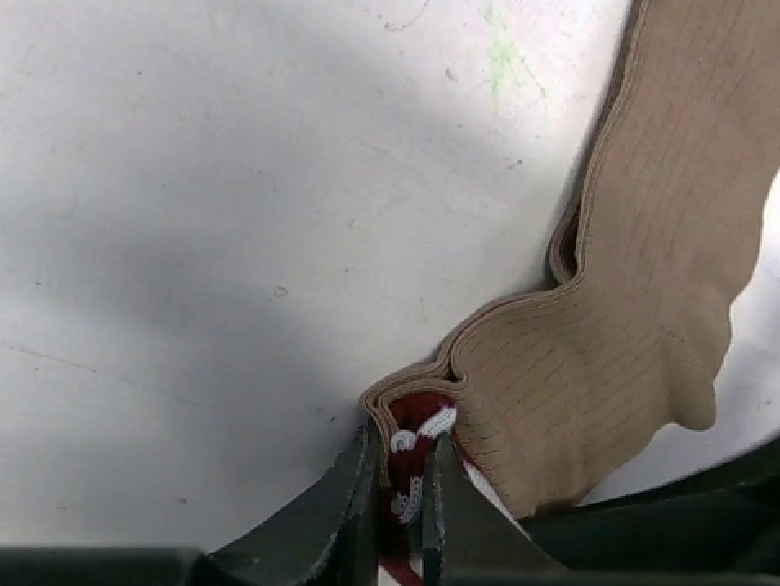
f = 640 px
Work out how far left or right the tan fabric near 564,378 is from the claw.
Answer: Maybe 41 millimetres right.
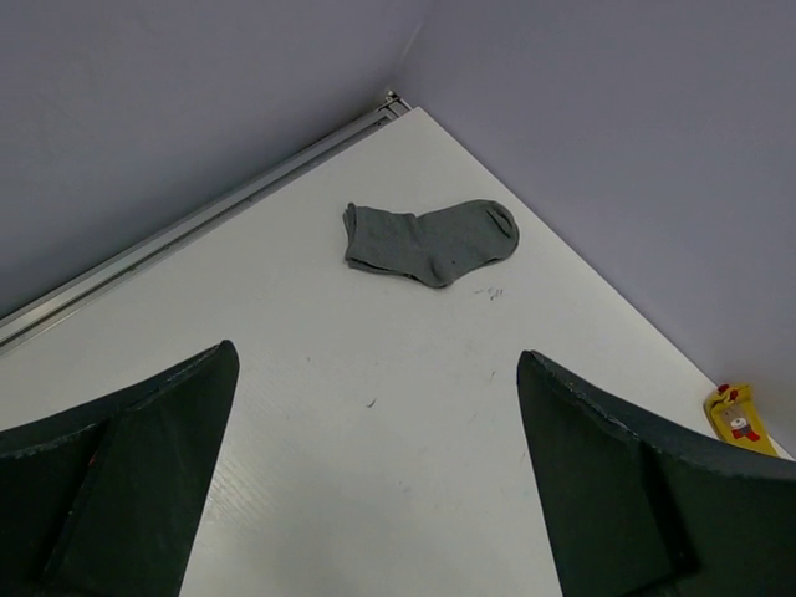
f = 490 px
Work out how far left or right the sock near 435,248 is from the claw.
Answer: Maybe 47 millimetres right.
